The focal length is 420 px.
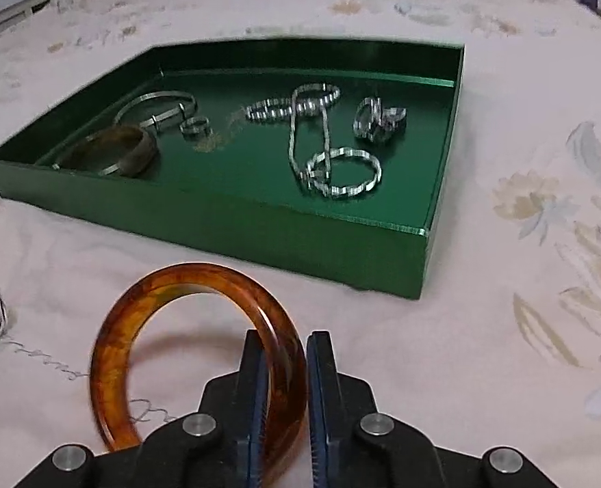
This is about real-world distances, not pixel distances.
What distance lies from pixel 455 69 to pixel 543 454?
0.896ft

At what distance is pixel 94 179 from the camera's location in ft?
0.619

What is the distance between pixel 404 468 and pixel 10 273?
0.706 feet

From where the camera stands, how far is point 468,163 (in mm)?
212

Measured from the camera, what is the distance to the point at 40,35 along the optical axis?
2.852ft

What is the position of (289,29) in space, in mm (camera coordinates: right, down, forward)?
(-12, -251, 449)

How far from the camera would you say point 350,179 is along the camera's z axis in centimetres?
21.5

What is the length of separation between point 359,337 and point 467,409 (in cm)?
4.6

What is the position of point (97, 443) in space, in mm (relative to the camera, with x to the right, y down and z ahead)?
(-70, 70, 123)

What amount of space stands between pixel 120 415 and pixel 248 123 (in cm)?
21.1

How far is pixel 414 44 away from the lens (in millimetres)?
288

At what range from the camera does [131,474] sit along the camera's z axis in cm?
6.4

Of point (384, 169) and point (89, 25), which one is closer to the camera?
point (384, 169)

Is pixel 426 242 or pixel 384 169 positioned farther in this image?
pixel 384 169

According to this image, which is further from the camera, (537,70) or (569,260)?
(537,70)

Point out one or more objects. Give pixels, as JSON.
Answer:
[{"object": "amber bangle", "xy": [139, 313]}]

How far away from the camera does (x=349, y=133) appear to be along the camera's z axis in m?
0.252

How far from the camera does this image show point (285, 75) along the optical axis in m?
0.338
